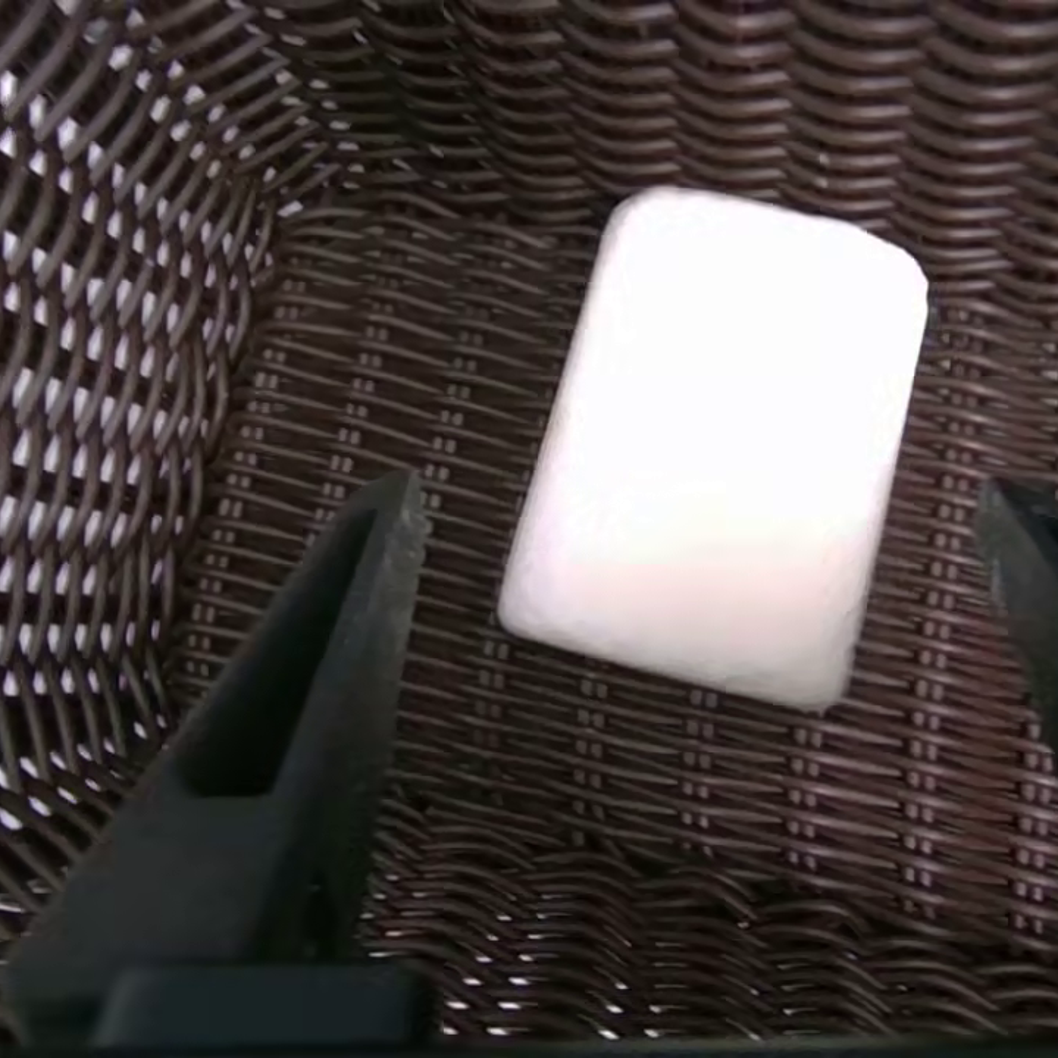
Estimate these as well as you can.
Looking at the white block at x=720, y=443, how wide is it in cm? Use a full sentence.
=> A gripper closing on the white block at x=720, y=443 needs an opening of about 7 cm.
Sanity check: how long is the white block at x=720, y=443 really in cm? Use a full sentence.
=> The true length of the white block at x=720, y=443, not its pixel size, is 9 cm.
